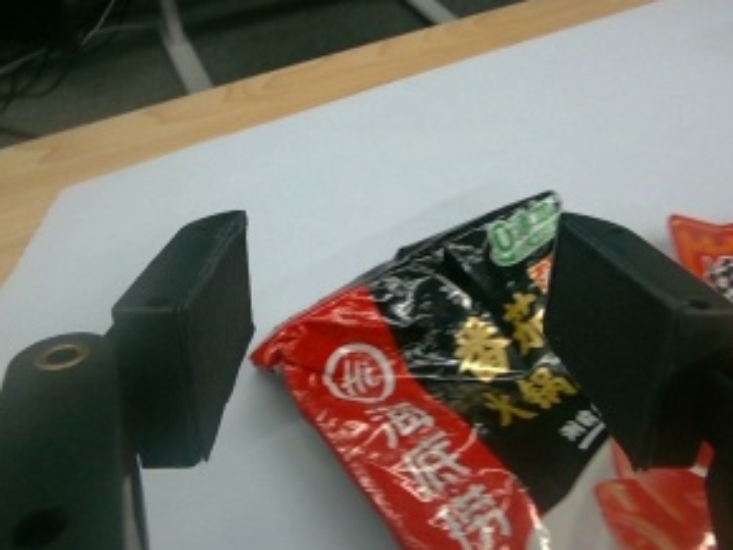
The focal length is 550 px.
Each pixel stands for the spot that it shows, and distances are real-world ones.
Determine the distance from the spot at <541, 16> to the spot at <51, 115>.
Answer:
138.1 cm
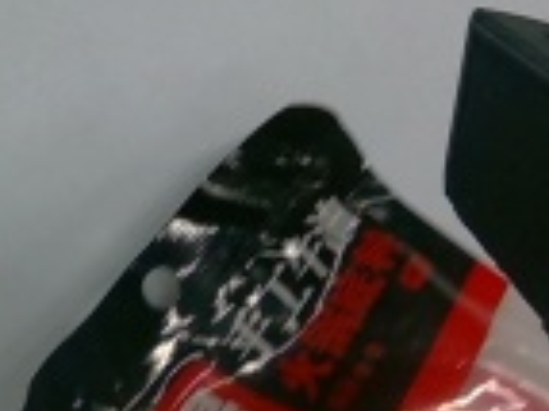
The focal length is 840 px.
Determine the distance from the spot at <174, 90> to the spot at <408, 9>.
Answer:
7.5 cm
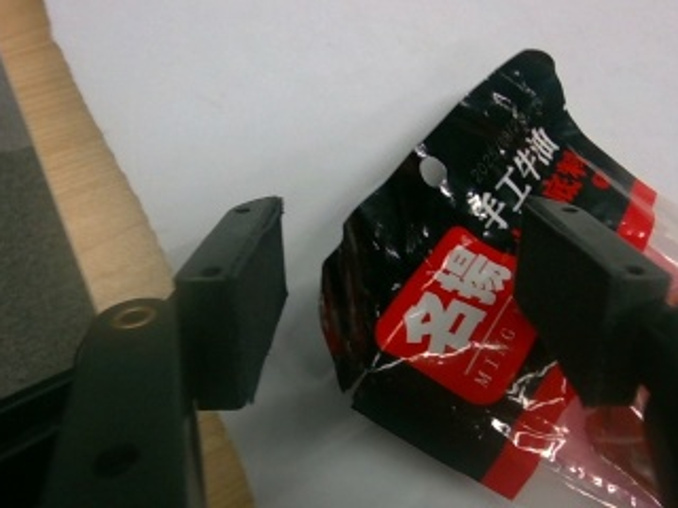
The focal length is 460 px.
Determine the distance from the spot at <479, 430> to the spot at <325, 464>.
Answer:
3.5 cm
